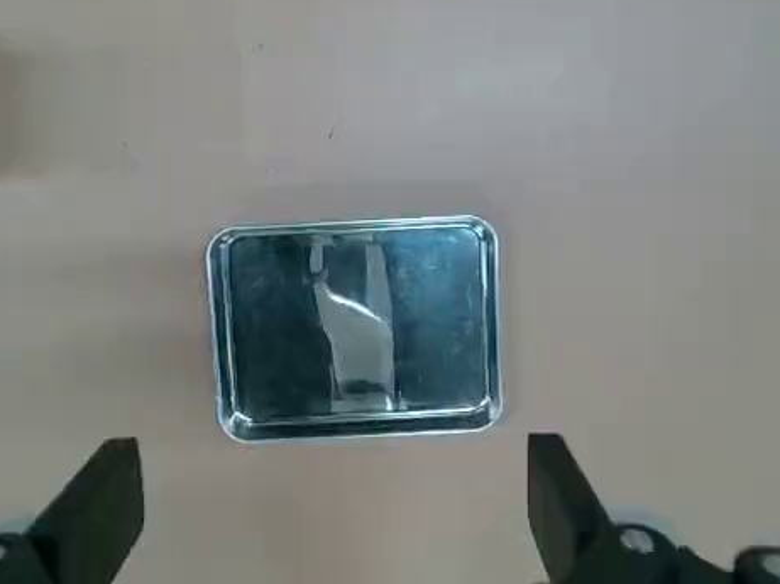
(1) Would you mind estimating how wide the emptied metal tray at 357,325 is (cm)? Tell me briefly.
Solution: Maybe 26.3 cm.
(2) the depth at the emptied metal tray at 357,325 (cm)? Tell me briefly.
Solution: Close to 61.3 cm.
